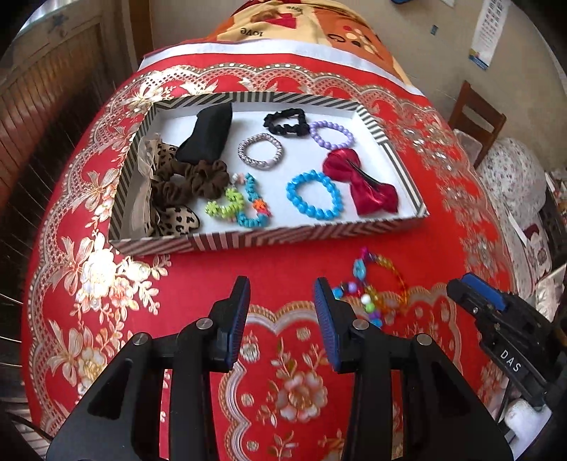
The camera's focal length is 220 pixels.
The actual distance between the spot at pixel (x=342, y=90) and the spot at pixel (x=281, y=101) is close to 16.1 cm.
From the camera, the spot at pixel (x=281, y=101) is more distant than the spot at pixel (x=311, y=196) by 5.3 cm.
In this image, the depth of the spot at pixel (x=342, y=90) is roughly 35.3 cm.
